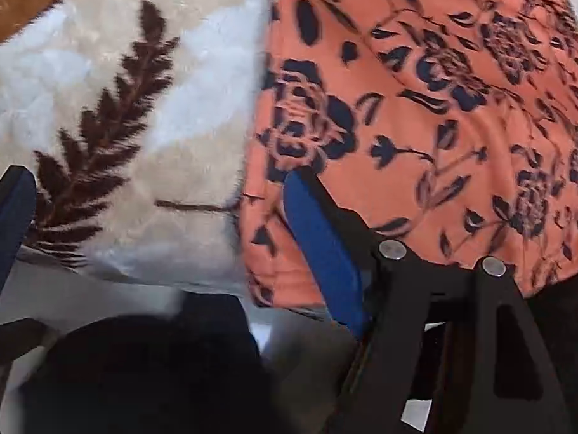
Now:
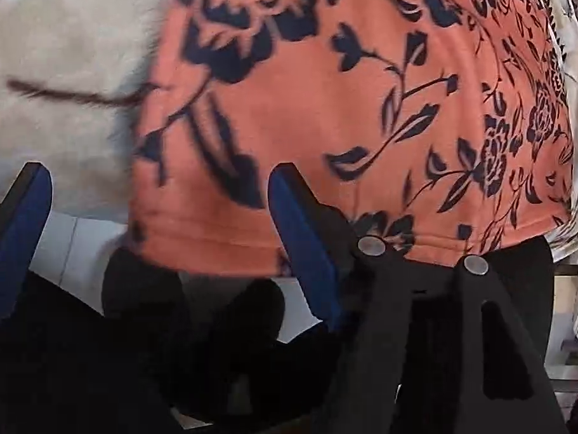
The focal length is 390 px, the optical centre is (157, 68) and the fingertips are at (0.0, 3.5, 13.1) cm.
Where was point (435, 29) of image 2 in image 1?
[464, 114]
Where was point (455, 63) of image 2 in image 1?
[484, 138]
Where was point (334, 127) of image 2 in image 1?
[375, 211]
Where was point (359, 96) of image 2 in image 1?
[395, 184]
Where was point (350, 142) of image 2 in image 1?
[391, 215]
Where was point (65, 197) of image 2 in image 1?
[195, 269]
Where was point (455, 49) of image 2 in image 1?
[483, 126]
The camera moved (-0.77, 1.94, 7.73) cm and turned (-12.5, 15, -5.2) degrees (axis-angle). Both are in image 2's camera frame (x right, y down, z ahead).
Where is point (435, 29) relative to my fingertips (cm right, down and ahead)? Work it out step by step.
Same point in image 1: (464, 114)
Lens distortion: too large to triangulate
Estimated depth ≈ 16.6 cm
Right of the camera ≈ 14.6 cm
Down from the camera ≈ -2.0 cm
Offset = (right, down, depth) − fingertips = (14.6, -2.0, 16.6) − (0.0, 3.5, 13.1) = (14.6, -5.5, 3.5) cm
Between the fingers? no
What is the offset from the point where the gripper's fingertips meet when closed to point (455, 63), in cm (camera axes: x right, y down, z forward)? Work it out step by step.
Same point in image 1: (484, 138)
Lens distortion: too large to triangulate
Estimated depth ≈ 16.6 cm
Right of the camera ≈ 16.2 cm
Down from the camera ≈ -0.2 cm
Offset = (right, down, depth) − fingertips = (16.2, -0.2, 16.6) − (0.0, 3.5, 13.1) = (16.2, -3.7, 3.5) cm
Between the fingers? no
